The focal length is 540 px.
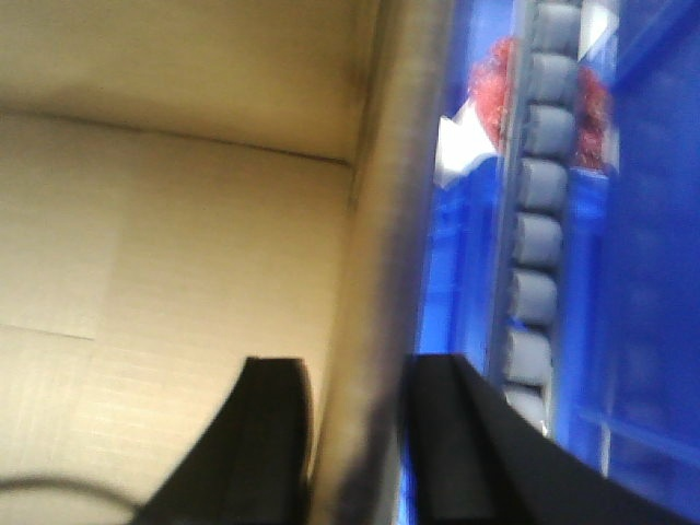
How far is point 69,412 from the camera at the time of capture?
29.4 centimetres

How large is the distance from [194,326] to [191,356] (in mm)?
16

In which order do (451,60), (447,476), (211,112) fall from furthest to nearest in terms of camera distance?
(211,112) → (451,60) → (447,476)

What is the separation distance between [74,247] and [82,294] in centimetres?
2.7

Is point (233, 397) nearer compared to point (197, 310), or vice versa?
point (233, 397)

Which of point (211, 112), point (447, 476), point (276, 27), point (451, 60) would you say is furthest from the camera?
point (211, 112)

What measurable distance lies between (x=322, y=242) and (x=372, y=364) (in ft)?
0.702

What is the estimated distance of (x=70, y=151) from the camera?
1.046 ft

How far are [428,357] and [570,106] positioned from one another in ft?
1.004

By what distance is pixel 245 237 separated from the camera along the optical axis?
31.0cm

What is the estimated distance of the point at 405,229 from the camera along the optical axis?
102mm

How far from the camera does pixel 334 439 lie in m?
0.093

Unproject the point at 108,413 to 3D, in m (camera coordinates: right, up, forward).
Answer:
(-0.129, -0.091, 0.294)

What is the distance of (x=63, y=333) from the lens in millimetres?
301

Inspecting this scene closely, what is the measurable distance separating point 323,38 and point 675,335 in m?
0.205

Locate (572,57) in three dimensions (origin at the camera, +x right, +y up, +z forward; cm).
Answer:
(14.8, 12.5, 36.9)

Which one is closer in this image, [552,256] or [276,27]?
[276,27]

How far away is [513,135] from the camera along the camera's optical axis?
0.358 metres

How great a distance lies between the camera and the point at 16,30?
0.756 feet

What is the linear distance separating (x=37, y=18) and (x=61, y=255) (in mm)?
137

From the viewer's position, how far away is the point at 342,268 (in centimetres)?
30.5

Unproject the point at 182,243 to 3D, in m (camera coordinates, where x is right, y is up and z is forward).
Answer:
(-0.095, 0.000, 0.310)

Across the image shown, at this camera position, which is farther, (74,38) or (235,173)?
(235,173)
